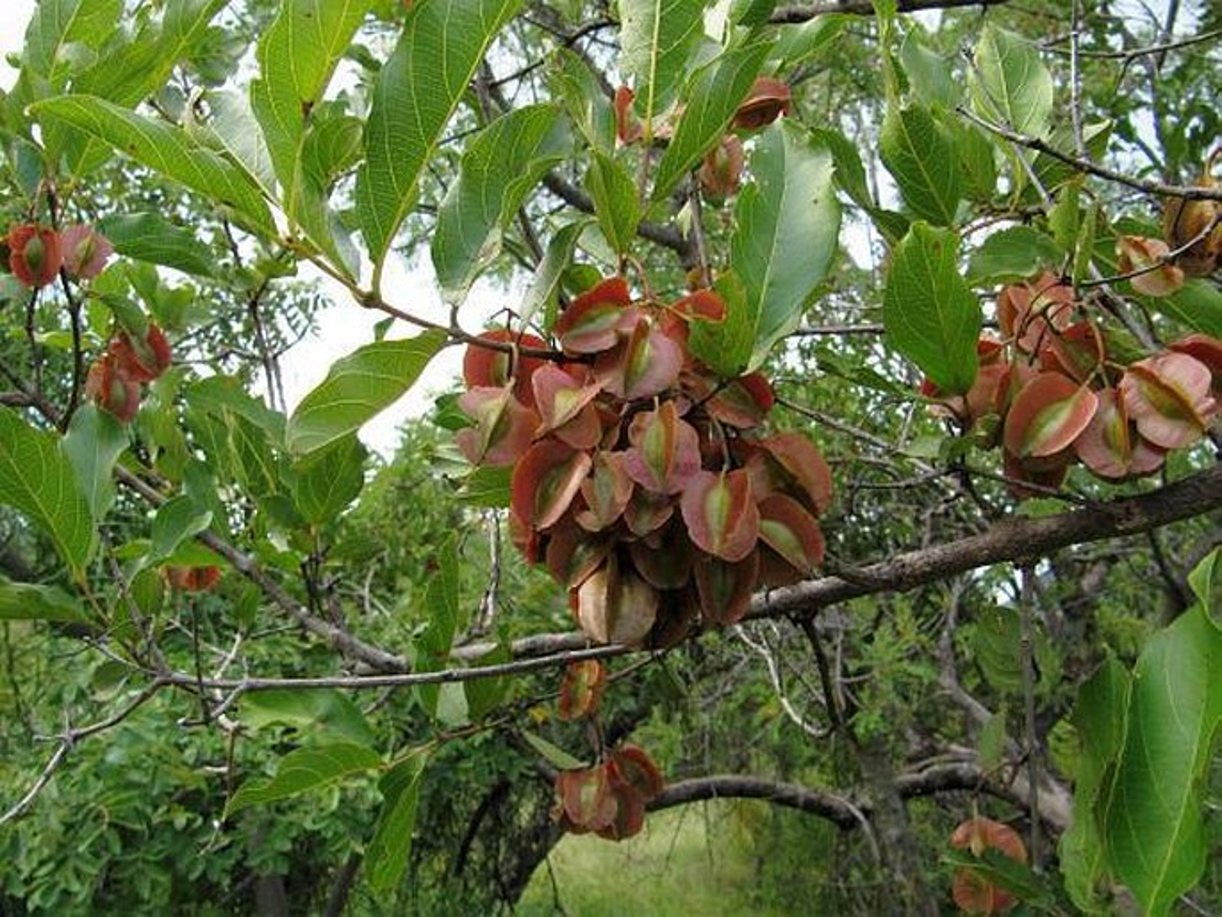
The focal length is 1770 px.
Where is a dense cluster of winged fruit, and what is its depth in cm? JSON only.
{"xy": [641, 466], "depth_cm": 56.5}
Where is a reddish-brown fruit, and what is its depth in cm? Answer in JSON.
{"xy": [974, 883], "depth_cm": 88.7}
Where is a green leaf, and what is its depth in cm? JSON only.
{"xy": [775, 247], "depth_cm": 58.5}
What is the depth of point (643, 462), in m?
0.565
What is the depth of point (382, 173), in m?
0.553
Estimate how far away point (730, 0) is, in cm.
67.2
